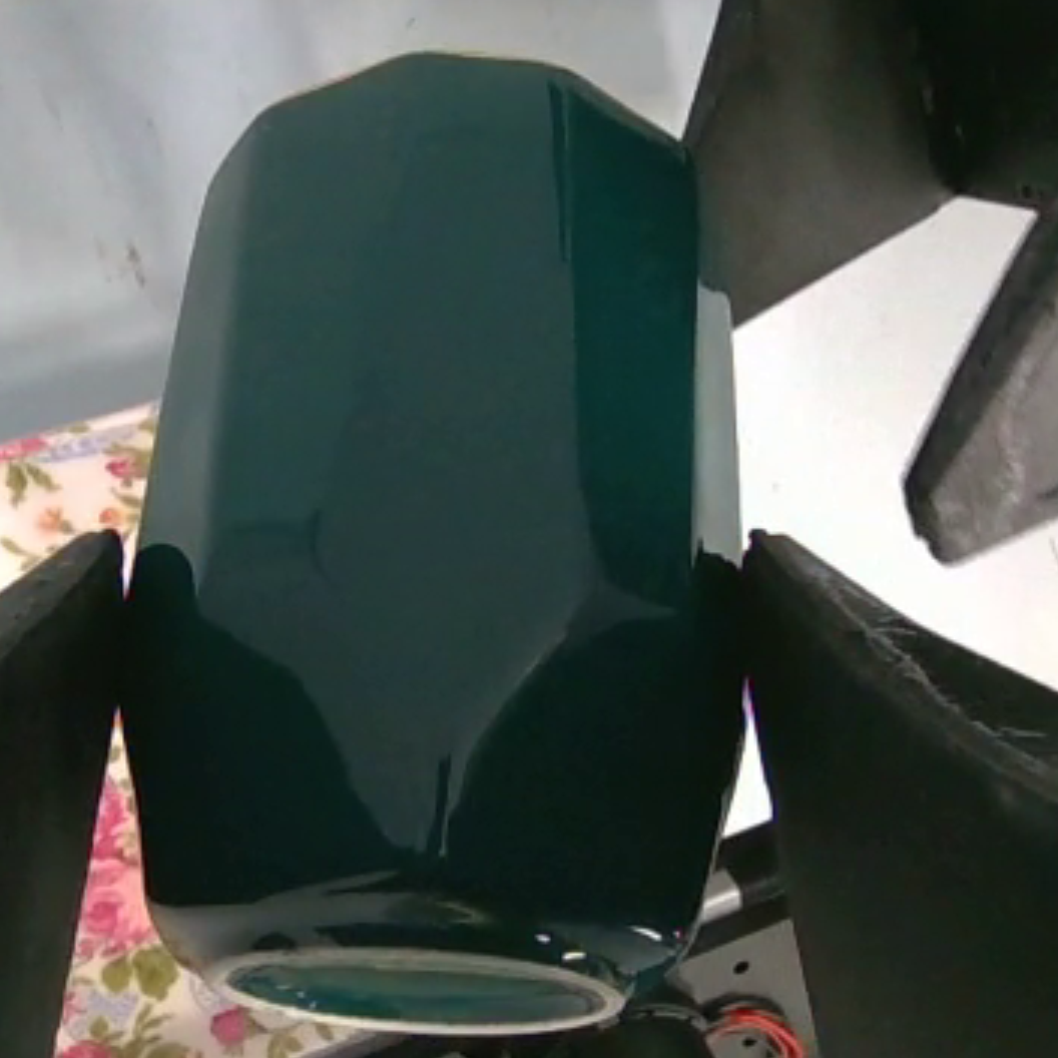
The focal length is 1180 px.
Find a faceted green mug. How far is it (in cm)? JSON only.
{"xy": [431, 701], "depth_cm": 11.3}
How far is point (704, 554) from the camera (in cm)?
13.1
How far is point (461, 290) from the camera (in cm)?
13.9
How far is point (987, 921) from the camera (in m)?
0.078
